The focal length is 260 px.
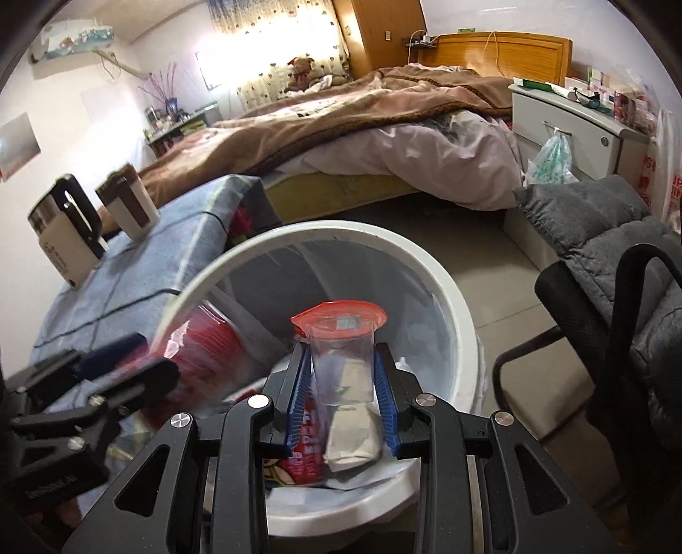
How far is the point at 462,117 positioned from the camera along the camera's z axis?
0.59 m

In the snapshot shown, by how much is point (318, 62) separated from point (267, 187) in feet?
7.76

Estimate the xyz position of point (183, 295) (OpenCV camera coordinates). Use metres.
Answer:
(-0.144, 0.008, 0.213)

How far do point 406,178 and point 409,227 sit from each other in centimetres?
33.6

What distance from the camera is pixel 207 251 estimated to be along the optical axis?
0.999 ft

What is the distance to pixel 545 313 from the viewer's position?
0.63 metres

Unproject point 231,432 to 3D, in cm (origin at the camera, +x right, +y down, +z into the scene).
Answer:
(-3.1, 4.2, 6.2)

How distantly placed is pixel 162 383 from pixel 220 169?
28.83 inches

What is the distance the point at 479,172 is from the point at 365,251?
0.64 m

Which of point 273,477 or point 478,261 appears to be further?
point 478,261

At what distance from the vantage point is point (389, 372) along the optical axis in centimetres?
9.6

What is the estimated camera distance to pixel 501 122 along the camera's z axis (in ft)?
1.98

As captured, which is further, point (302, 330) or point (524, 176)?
point (524, 176)

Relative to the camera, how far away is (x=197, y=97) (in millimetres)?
1967

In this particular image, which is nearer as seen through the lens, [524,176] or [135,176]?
[135,176]

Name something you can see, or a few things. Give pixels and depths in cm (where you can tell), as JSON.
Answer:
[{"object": "bin", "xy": [447, 298], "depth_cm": 16.0}, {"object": "chair", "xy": [623, 265]}, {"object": "red foil lid", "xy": [344, 311], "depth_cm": 11.5}, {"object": "kettle", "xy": [64, 230]}]

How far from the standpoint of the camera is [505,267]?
78.1 cm

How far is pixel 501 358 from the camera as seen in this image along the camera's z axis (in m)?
0.47
